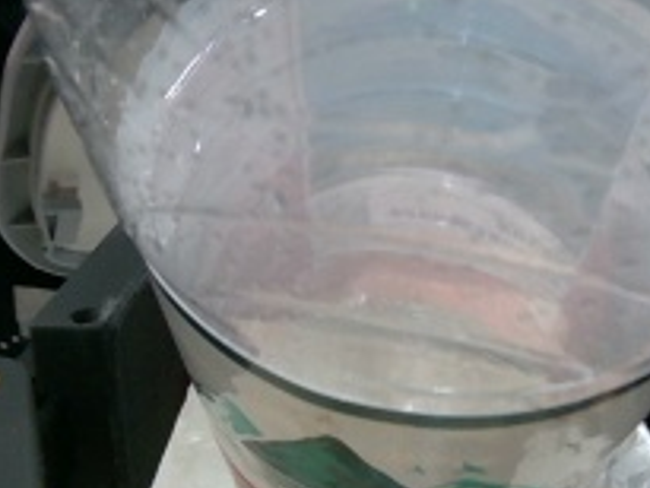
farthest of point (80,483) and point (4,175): point (4,175)
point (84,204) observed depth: 23.8 centimetres
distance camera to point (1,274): 160.5 centimetres
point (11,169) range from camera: 21.6 centimetres
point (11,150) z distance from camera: 20.7 centimetres
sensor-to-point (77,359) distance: 7.3 centimetres
